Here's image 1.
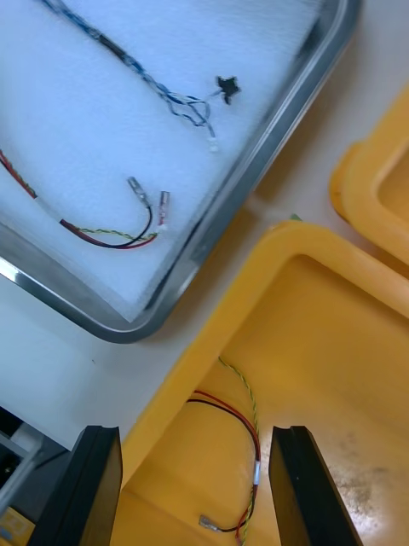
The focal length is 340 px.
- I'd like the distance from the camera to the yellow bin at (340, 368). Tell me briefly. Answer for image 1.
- 239 mm.
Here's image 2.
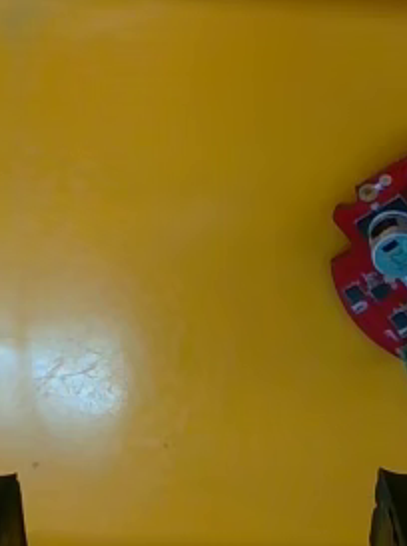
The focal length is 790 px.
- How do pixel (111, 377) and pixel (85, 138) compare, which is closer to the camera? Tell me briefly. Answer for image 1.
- Pixel (85, 138) is nearer the lens.
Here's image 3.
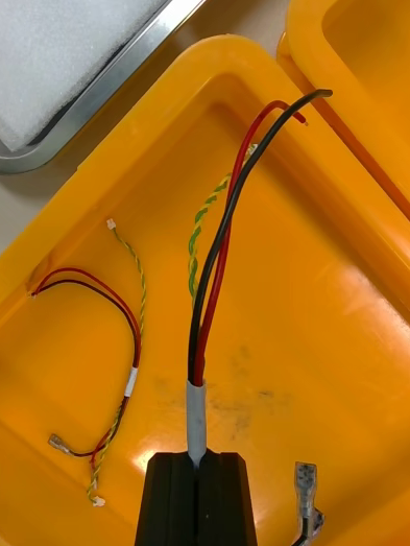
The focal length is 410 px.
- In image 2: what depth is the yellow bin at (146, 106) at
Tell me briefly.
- Looks like 240 mm.
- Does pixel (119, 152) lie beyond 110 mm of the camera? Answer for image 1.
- yep
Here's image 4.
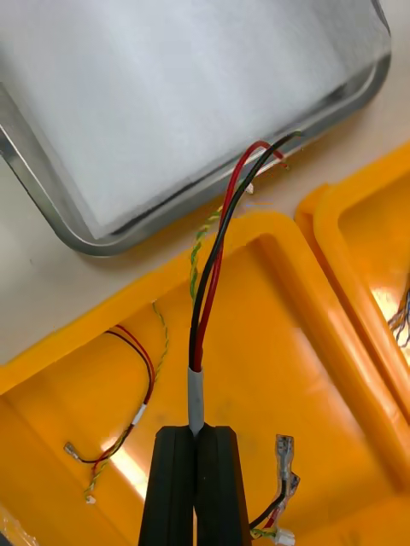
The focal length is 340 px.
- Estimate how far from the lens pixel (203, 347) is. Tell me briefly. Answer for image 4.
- Approximately 291 mm.
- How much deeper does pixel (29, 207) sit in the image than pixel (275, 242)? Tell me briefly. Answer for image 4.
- 54 mm, approximately.
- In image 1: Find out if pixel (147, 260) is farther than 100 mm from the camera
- yep
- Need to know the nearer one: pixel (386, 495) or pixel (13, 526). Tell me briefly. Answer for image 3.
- I'd say pixel (13, 526).
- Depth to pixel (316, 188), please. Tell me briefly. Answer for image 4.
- It's about 264 mm away.
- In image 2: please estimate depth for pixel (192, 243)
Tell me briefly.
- Roughly 264 mm.
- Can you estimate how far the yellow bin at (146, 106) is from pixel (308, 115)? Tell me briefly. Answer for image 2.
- 51 mm or so.
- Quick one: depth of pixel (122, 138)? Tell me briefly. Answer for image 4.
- The depth is 250 mm.
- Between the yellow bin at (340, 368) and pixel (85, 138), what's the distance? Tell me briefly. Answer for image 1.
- About 238 mm apart.
